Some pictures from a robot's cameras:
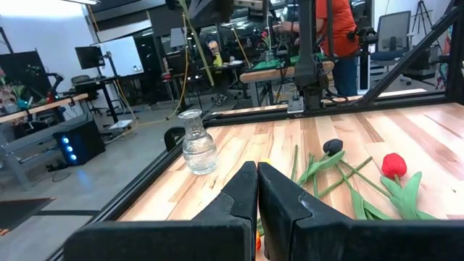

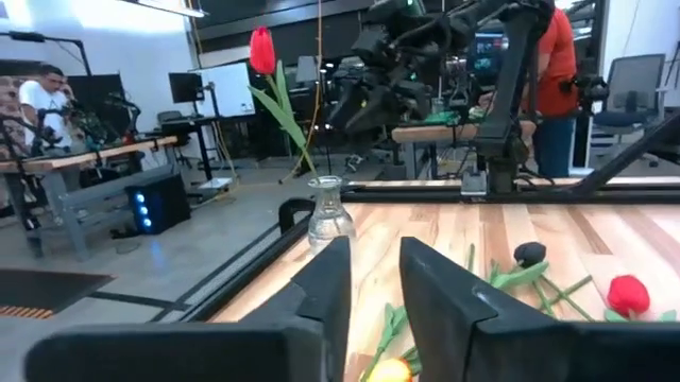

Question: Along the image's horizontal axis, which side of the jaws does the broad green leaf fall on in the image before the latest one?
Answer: Right.

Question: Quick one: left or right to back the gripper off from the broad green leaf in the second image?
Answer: Left.

